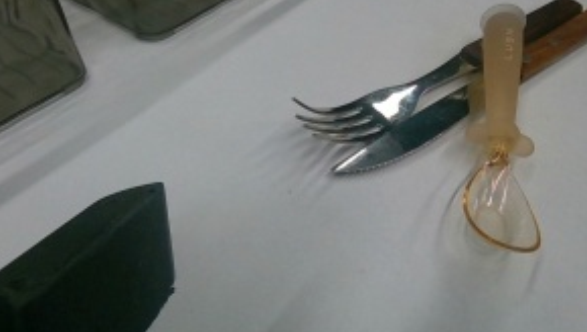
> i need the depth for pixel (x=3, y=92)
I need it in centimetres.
The estimated depth of pixel (x=3, y=92) from the camera is 17.3cm.
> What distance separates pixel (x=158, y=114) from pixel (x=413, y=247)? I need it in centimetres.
The vector from pixel (x=158, y=114) to pixel (x=413, y=247) has a length of 11.5cm.
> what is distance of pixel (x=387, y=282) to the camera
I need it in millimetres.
In this image, the depth of pixel (x=387, y=282) is roughly 140mm.
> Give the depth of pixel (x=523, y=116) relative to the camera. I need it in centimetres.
The distance from the camera to pixel (x=523, y=116) is 19.1cm.
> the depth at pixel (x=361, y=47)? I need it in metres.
Along the camera's viewing axis, pixel (x=361, y=47) is 0.221m out.
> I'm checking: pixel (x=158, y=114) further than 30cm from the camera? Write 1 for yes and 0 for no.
0
